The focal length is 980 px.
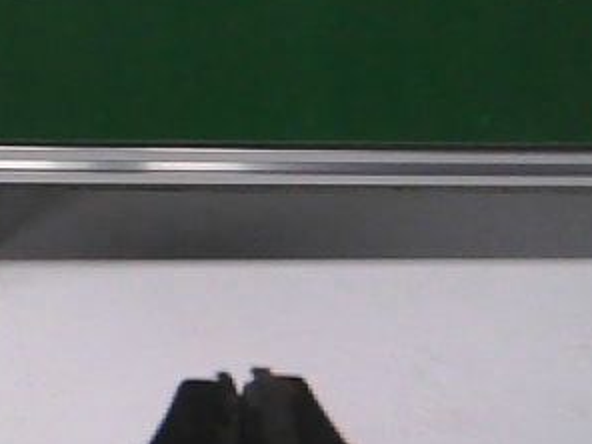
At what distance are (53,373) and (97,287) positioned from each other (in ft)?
0.138

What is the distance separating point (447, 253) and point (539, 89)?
80 millimetres

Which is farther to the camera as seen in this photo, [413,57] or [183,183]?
[413,57]

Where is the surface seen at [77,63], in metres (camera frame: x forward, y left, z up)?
(0.371, 0.084, 0.061)

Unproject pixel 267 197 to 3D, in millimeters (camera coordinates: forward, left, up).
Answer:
(433, 13, 11)

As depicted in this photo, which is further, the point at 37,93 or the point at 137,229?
the point at 137,229

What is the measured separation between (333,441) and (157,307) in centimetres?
29.4

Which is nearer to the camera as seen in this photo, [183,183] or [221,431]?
[221,431]

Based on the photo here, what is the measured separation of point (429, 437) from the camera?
371mm

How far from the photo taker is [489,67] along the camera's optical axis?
400mm

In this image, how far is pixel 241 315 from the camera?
1.291 feet

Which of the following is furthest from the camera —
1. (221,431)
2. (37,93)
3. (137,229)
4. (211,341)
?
(137,229)

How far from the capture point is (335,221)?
1.410 ft

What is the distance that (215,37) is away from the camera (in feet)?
1.278

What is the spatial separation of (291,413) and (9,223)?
0.320 meters

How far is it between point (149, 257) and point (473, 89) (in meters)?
0.147

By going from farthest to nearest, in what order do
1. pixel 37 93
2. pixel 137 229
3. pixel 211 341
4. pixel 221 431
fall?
pixel 137 229, pixel 211 341, pixel 37 93, pixel 221 431

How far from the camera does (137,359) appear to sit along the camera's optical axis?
0.374 metres

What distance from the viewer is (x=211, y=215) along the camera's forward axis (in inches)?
16.65

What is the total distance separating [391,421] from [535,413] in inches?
2.24

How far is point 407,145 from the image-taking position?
36.8 centimetres

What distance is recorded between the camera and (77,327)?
0.379 m

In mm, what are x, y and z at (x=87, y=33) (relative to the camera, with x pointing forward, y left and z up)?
(382, 82, 74)
